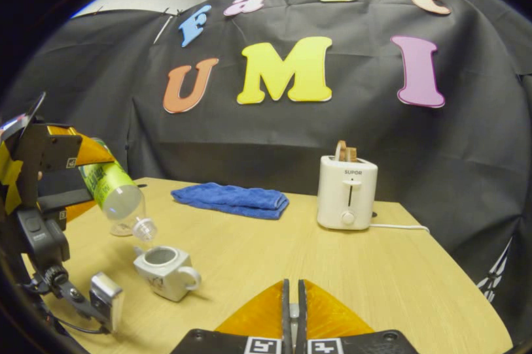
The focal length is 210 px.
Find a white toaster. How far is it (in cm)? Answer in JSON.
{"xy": [346, 177], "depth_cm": 42.2}
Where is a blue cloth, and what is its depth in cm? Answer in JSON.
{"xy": [259, 203], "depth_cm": 54.6}
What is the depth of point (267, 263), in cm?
32.3
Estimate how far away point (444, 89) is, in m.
0.446
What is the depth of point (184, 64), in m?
0.717
